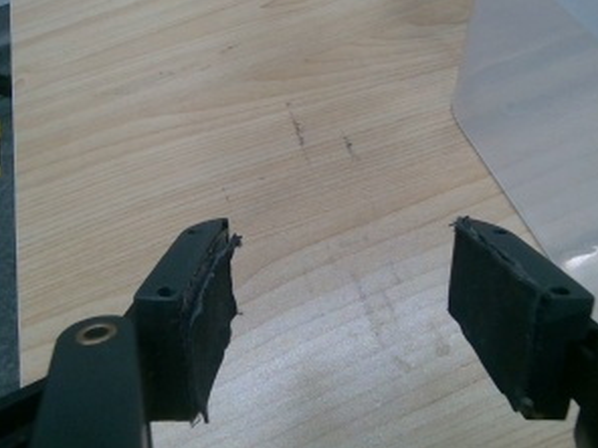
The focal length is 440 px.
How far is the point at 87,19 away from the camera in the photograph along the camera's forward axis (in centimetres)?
28.3

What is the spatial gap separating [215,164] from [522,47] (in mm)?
140

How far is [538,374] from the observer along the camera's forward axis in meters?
0.074

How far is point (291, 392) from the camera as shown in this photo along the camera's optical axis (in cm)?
16.5

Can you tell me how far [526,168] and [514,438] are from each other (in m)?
0.098

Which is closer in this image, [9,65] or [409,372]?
[409,372]

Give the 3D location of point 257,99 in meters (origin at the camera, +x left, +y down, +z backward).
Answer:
(0.022, -0.066, -0.233)

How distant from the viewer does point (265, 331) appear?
17.7 cm

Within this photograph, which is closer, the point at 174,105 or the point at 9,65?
the point at 174,105

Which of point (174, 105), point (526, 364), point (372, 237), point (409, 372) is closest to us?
point (526, 364)

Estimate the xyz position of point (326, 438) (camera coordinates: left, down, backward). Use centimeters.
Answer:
(-1.0, 7.7, -15.7)

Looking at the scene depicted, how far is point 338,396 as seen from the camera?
0.162m

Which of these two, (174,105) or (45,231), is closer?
(45,231)

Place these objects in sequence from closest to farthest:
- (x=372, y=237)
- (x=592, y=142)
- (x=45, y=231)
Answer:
(x=592, y=142) < (x=372, y=237) < (x=45, y=231)

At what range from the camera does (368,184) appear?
0.661 ft

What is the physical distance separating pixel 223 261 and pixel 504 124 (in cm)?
13.5

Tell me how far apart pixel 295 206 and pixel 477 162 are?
0.085 m

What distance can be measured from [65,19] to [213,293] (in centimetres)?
28.7

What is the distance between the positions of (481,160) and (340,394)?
12.1 cm

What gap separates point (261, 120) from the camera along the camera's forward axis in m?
0.227

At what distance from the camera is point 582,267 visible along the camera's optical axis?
161 millimetres

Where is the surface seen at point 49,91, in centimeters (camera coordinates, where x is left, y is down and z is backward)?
(14.8, -7.9, -25.7)

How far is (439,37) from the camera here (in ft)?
0.776
